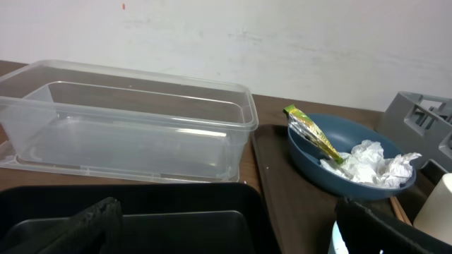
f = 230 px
**Question:** Considering the snack wrapper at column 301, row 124 and the black tray at column 205, row 218, which is farther from the gripper's fingertip position?
a: the black tray b: the snack wrapper
**Answer:** b

**Question:** quick check: the bowl at column 346, row 132 to the left of gripper?
a: Yes b: No
**Answer:** b

**Question:** Along the gripper's pointing axis, does a displacement of 0.6 m bring the fingertips beyond the plane level with the bowl at column 346, row 132?
a: No b: Yes
**Answer:** b

**Question:** Relative to the black tray at column 205, row 218, is the bowl at column 346, row 132 up or down in the image?
a: down b: up
**Answer:** b

